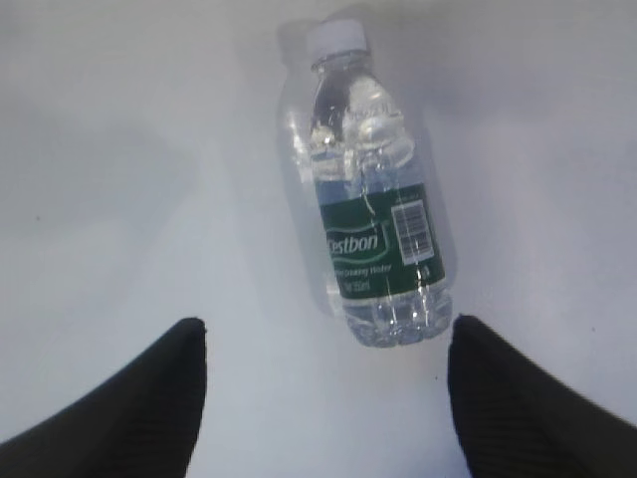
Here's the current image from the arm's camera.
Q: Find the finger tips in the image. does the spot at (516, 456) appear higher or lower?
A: lower
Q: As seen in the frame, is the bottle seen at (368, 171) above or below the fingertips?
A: above
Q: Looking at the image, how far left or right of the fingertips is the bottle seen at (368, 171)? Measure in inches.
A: 0.9 inches right
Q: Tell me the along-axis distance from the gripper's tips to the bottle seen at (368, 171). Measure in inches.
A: 6.1 inches
